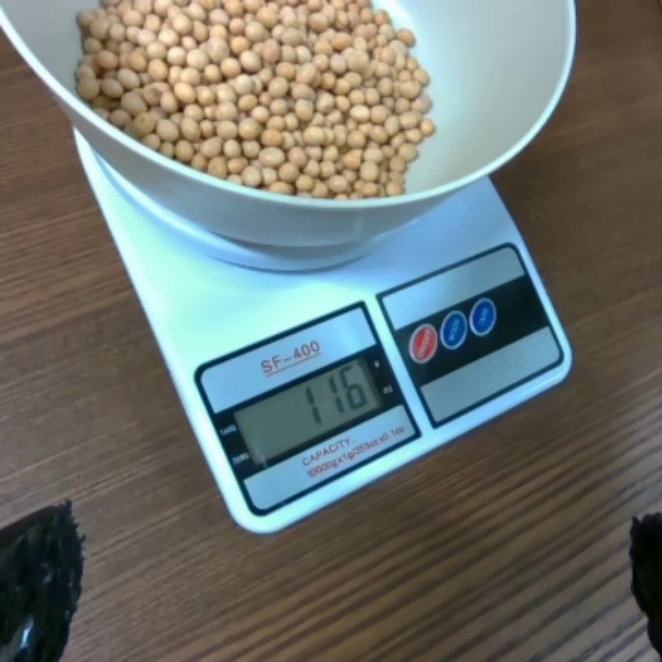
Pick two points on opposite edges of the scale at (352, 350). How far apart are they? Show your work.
Actual size ≈ 14.9 cm
Edge pixels: (158, 340), (495, 193)
Size in pixels = √((495 − 158)² + (340 − 193)²) = 368 px
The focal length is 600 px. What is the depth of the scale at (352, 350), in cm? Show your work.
Depth = focal length × actual size ÷ size in pixels = 600 × 14.9 ÷ 368 = 24.3 cm
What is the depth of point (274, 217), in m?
0.151
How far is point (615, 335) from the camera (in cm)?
27.7
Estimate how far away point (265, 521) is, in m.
0.203
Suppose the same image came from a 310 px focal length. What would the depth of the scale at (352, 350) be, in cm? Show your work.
Depth = focal length × actual size ÷ size in pixels = 310 × 14.9 ÷ 368 = 12.6 cm
